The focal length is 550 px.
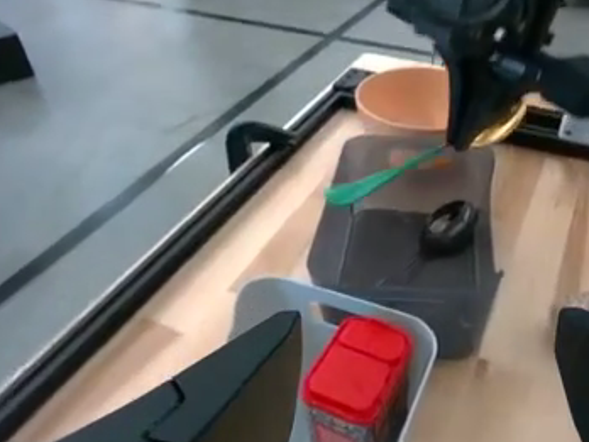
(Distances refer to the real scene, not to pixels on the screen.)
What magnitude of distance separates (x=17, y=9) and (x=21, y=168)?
204.4 cm

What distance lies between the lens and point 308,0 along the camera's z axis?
389.6 centimetres

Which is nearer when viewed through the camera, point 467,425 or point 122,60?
point 467,425

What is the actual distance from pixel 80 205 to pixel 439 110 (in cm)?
184.5

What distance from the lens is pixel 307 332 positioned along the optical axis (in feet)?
1.284

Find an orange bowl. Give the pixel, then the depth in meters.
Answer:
(401, 92), 0.644 meters

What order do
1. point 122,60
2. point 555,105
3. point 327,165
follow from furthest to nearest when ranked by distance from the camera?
point 122,60, point 327,165, point 555,105

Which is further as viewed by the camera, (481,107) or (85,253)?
(85,253)

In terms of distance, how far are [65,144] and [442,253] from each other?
238.6cm

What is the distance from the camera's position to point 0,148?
8.453 ft

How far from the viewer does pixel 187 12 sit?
12.512 feet

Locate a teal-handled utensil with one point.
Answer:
[386, 176]

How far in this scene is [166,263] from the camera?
502mm

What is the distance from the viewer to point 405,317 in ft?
1.107

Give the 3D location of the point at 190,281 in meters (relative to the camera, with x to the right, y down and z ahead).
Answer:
(-0.089, 0.054, 0.502)

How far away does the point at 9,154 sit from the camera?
2.534 meters

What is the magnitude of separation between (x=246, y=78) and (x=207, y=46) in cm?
53.1

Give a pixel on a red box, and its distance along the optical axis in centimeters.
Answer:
(354, 395), 29.5 centimeters

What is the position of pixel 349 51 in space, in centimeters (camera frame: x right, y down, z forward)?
(32.7, -97.4, 317.4)

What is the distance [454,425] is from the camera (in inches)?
14.36
